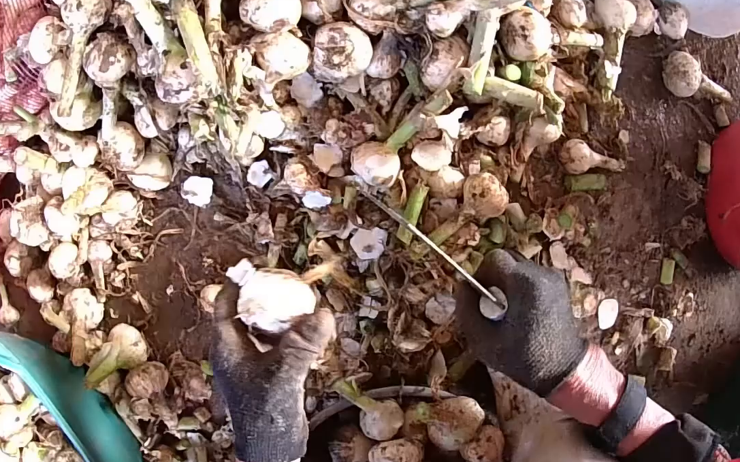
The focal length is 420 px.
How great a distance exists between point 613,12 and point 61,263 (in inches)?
27.90

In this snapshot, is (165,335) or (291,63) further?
(165,335)

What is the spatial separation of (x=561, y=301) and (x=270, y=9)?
1.018 feet

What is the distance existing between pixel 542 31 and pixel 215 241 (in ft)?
1.387

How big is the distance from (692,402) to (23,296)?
1.065 metres

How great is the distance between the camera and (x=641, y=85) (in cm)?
41.9

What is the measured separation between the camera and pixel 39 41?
10.79 inches

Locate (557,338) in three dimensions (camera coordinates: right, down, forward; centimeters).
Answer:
(13.1, 7.3, 26.4)

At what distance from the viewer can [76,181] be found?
0.382 meters

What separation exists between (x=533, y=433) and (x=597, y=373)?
109 millimetres

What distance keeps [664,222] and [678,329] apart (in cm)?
15.0

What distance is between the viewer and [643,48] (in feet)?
1.354

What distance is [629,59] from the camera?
418mm

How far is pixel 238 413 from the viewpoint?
9.47 inches

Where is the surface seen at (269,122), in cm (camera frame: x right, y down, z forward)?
(-9.6, -10.6, 38.9)

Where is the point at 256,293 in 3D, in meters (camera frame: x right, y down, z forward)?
(-0.074, 0.041, 0.266)

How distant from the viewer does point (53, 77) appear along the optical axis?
0.954 feet

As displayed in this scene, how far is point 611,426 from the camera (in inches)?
9.41

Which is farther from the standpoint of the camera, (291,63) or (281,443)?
(291,63)

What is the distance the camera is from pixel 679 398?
0.445m

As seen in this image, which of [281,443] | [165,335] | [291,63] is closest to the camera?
[281,443]

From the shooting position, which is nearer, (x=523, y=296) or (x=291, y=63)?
(x=523, y=296)

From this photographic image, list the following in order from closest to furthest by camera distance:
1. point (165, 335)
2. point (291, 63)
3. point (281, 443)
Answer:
point (281, 443) < point (291, 63) < point (165, 335)
